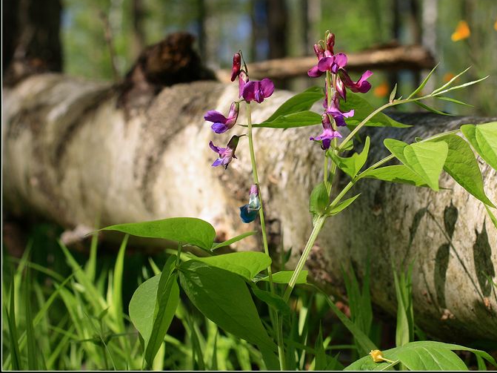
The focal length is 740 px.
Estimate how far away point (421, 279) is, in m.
0.623
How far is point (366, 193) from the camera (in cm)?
64.7
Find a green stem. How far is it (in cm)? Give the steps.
Location: (265, 239)
Edge pixels: (247, 101), (283, 368)
Apparent size = sqrt((283 - 247)^2 + (368 - 101)^2) = 269 px
Physical size ≈ 18.6 cm
Distance from the camera = focal length * physical size / apparent size = 740 * 18.6 / 269 = 51.2 cm
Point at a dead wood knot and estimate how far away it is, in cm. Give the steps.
Location: (163, 69)
Edge pixels: (119, 98), (195, 50)
Apparent size = sqrt((195 - 119)^2 + (98 - 50)^2) = 90 px
Physical size ≈ 11.3 cm
Distance from the camera = focal length * physical size / apparent size = 740 * 11.3 / 90 = 92.9 cm
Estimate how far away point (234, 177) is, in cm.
74.6
